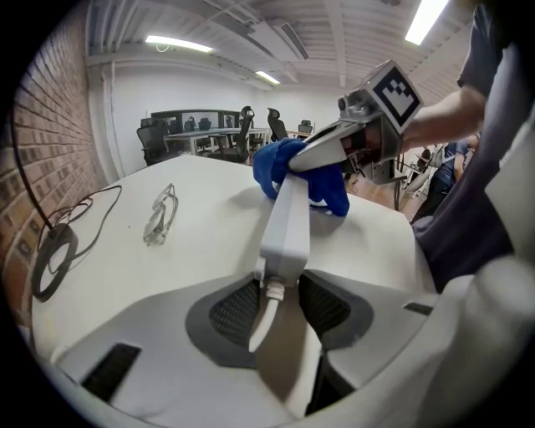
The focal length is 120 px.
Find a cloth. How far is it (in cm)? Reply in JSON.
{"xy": [308, 175], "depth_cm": 17.1}
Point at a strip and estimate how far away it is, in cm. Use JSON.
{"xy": [286, 220], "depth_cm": 10.2}
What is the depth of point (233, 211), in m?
0.187
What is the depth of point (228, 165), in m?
0.368
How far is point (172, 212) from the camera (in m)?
0.166
